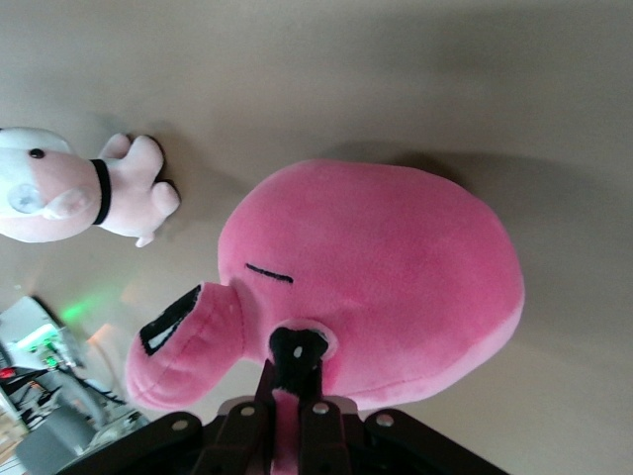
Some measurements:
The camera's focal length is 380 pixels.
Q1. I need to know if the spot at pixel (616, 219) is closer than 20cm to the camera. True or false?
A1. false

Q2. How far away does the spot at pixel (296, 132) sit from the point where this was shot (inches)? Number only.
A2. 13.2

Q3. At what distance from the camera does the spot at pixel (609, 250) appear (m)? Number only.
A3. 0.248

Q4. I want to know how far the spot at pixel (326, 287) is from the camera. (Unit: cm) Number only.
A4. 15.8

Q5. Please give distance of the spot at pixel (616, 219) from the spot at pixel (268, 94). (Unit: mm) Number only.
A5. 274

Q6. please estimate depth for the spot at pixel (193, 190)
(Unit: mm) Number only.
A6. 450

